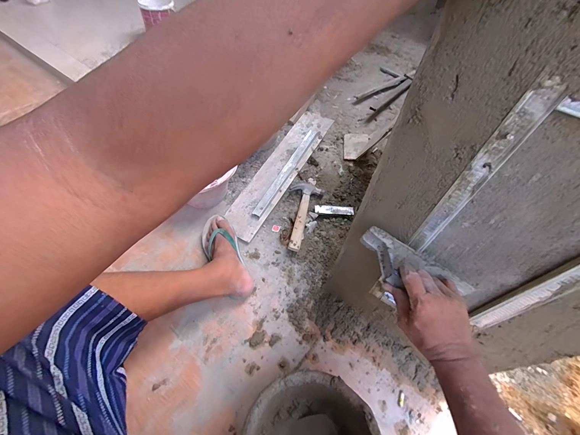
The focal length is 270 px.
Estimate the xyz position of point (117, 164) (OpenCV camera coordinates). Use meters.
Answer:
(-0.093, -0.028, 0.145)

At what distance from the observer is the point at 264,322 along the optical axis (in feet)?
2.448

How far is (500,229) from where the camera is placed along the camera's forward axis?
0.384m

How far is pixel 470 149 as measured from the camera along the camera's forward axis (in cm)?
33.0

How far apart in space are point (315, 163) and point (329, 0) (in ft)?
2.853

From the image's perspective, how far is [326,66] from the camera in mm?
161

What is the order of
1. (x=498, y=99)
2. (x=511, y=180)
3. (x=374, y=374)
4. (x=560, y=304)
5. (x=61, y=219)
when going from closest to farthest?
(x=61, y=219) < (x=498, y=99) < (x=511, y=180) < (x=560, y=304) < (x=374, y=374)

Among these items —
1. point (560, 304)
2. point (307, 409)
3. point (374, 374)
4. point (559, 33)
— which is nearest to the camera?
point (559, 33)

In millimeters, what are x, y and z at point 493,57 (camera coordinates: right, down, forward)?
(202, -159, 266)

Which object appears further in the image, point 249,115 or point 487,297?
point 487,297

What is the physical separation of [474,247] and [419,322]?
0.158m

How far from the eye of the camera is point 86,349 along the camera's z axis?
0.499m

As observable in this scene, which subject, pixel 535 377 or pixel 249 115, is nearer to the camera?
pixel 249 115

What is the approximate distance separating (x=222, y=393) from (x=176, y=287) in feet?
0.912

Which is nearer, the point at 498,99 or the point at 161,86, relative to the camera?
the point at 161,86

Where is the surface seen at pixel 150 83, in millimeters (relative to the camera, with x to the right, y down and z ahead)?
(-69, -66, 133)

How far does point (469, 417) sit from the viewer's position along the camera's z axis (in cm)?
30.8

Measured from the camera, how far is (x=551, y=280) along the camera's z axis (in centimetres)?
37.1

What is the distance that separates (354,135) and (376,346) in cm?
80.9

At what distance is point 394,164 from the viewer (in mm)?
409

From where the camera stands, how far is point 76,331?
1.625ft

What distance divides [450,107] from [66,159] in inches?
14.37

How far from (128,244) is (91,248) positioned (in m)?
0.030
